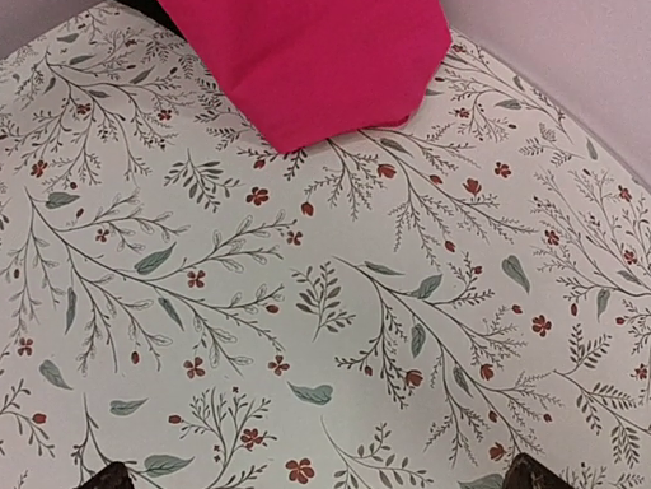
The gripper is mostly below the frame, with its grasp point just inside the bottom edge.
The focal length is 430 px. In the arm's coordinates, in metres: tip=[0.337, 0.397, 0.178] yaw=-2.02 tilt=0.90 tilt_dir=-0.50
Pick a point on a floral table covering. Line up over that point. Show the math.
Floral table covering: at (318, 341)
Where the gripper would land: (302, 474)
Offset right in the picture ≈ 0.011 m
Offset up in the picture ≈ 0.085 m
Picture right, in the arm's axes = (cos(yaw), sin(yaw)) = (cos(-2.02), sin(-2.02)) = (-0.434, -0.901)
Picture up, in the arm's axes = (-sin(yaw), cos(yaw)) = (0.901, -0.434)
Move = offset right × picture right + offset up × picture up = 0.011 × (-0.434, -0.901) + 0.085 × (0.901, -0.434) = (0.072, -0.047) m
Goal = tip + move = (0.337, 0.397) + (0.072, -0.047) = (0.409, 0.350) m
Length of the move = √(0.072² + (-0.047)²) = 0.086 m
Already lined up (within 0.02 m)? 0.086 ≥ 0.02, so no
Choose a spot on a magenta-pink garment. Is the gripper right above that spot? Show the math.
Magenta-pink garment: at (324, 51)
Where the gripper would land: (302, 474)
Offset right in the picture ≈ 0.019 m
Offset up in the picture ≈ 0.307 m
Picture right, in the arm's axes = (cos(yaw), sin(yaw)) = (cos(-2.02), sin(-2.02)) = (-0.434, -0.901)
Picture up, in the arm's axes = (-sin(yaw), cos(yaw)) = (0.901, -0.434)
Move = offset right × picture right + offset up × picture up = 0.019 × (-0.434, -0.901) + 0.307 × (0.901, -0.434) = (0.268, -0.150) m
Goal = tip + move = (0.337, 0.397) + (0.268, -0.150) = (0.605, 0.247) m
Length of the move = √(0.268² + (-0.150)²) = 0.307 m
Lined up (within 0.02 m)? 0.307 ≥ 0.02, so no
